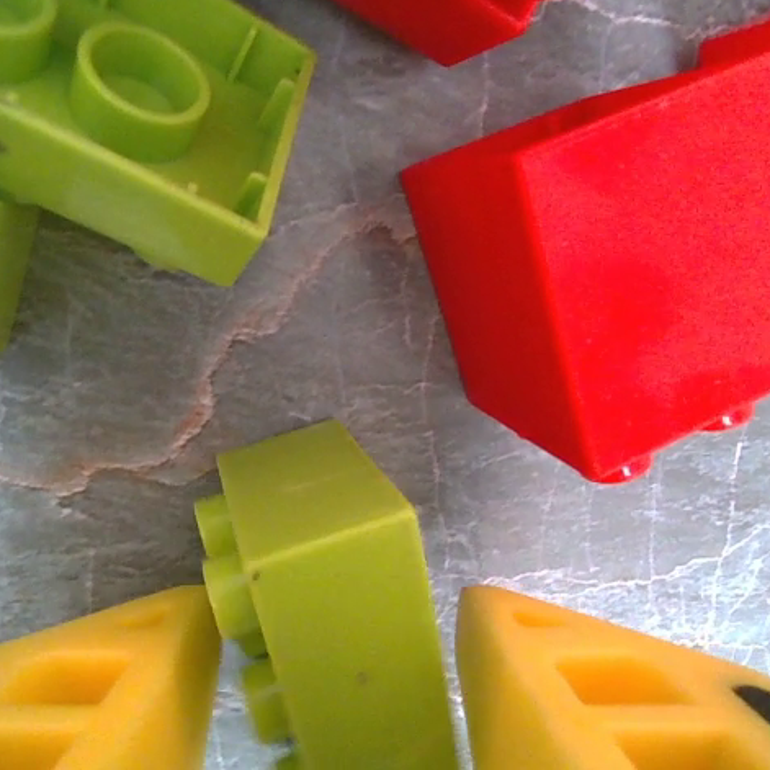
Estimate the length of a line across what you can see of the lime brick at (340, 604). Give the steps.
Real span ≈ 2.3 cm
Opposite edges: (219, 628), (431, 587)
Span in pixels = √((431 - 219)² + (628 - 587)²) = 216 px
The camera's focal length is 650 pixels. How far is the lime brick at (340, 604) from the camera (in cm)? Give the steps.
Distance = focal length × real span / span in pixels = 650 × 2.3 / 216 = 6.9 cm
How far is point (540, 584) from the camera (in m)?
0.12
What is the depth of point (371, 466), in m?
0.08
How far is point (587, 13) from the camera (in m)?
0.09
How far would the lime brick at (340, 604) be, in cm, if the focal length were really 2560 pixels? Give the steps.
Distance = focal length × real span / span in pixels = 2560 × 2.3 / 216 = 27.3 cm
